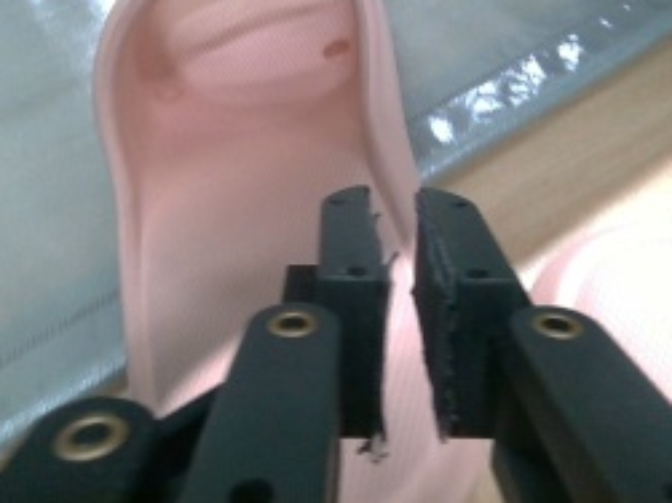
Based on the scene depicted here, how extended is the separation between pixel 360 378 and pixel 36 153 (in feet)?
0.67

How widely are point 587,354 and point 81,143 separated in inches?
8.63

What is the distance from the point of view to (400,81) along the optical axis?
23.5 centimetres

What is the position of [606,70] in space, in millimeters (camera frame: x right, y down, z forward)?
(108, -72, 226)

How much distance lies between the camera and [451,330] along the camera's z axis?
0.08 meters

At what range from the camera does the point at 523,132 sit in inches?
8.64

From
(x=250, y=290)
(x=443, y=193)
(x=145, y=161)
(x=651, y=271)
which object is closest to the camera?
(x=443, y=193)

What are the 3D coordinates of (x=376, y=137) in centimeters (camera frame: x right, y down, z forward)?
(1.5, -4.1, 20.7)

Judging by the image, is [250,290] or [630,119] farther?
[630,119]

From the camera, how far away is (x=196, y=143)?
0.719 ft

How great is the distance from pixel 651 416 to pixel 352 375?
0.127ft

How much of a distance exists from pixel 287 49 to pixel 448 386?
0.17 metres

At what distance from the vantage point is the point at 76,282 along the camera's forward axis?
204 millimetres

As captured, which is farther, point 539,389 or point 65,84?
point 65,84

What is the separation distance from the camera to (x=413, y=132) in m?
0.22

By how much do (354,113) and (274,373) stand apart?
6.58 inches

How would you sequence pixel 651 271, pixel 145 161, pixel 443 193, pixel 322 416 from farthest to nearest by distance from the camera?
pixel 145 161
pixel 651 271
pixel 443 193
pixel 322 416

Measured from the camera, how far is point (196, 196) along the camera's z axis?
0.687 feet

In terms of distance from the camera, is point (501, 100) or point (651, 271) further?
point (501, 100)

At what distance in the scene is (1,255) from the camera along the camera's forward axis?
213 mm

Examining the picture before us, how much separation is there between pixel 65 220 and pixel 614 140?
0.678 ft

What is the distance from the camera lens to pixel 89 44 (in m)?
0.26

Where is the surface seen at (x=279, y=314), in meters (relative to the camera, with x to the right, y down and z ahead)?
(-0.008, 0.009, 0.080)
